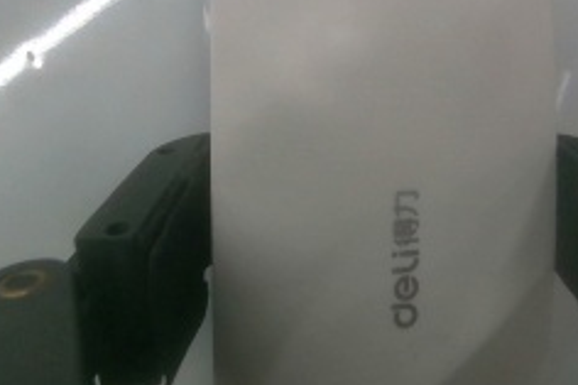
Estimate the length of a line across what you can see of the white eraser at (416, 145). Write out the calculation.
Real size ≈ 6.1 cm
Opposite edges: (214, 145), (554, 145)
Size in pixels = 554 - 214 = 340 px
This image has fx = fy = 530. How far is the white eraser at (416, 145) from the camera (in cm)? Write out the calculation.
Depth = focal length * real size / size in pixels = 530 * 6.1 / 340 = 9.5 cm
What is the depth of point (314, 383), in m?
0.088
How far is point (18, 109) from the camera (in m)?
0.138
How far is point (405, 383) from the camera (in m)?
0.089
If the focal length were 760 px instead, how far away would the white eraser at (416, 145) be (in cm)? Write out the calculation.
Depth = focal length * real size / size in pixels = 760 * 6.1 / 340 = 13.6 cm
